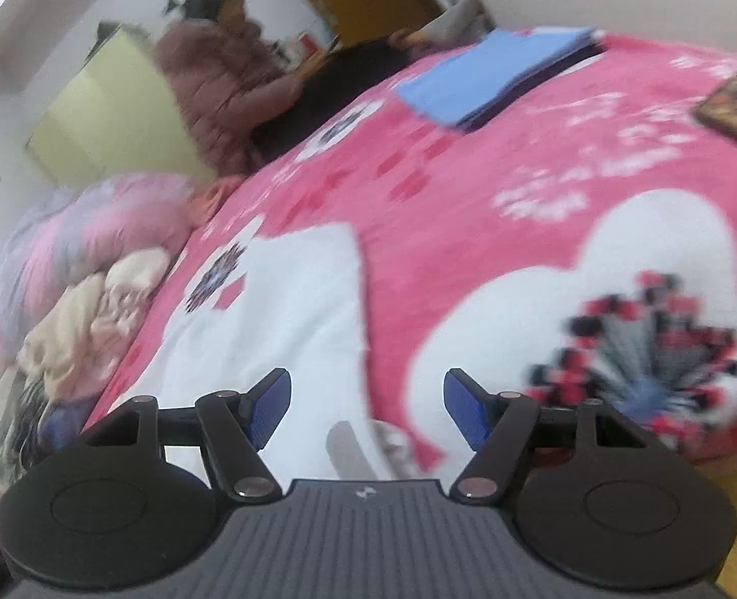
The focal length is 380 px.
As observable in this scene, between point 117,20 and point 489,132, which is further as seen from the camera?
point 117,20

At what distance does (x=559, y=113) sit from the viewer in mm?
285

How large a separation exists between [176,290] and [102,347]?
208 millimetres

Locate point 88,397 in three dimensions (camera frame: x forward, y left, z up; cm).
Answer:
(60.6, 57.6, -20.8)

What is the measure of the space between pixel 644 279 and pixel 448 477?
0.129 metres

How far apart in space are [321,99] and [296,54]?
56.48 inches

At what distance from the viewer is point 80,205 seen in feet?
2.979

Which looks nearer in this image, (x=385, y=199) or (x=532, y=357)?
(x=532, y=357)

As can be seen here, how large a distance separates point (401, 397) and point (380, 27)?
248.6 centimetres

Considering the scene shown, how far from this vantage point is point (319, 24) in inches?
73.06

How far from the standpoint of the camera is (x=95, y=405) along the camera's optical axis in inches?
23.66

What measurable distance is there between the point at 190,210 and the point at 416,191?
2.938 ft

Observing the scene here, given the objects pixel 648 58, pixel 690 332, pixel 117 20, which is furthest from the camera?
pixel 117 20

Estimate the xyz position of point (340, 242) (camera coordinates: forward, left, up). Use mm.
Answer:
(314, 23, 47)

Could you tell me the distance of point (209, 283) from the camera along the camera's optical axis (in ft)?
1.912

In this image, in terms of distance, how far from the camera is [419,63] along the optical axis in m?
0.885

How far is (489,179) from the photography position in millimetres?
286

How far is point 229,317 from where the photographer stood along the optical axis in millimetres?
324

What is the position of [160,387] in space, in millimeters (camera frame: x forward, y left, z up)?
(345, 215, -93)

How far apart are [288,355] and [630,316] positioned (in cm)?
20.8

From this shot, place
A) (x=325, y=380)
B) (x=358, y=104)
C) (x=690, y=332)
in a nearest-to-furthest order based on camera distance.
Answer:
(x=690, y=332) < (x=325, y=380) < (x=358, y=104)

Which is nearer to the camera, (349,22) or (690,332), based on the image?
(690,332)

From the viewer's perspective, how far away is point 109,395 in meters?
0.562
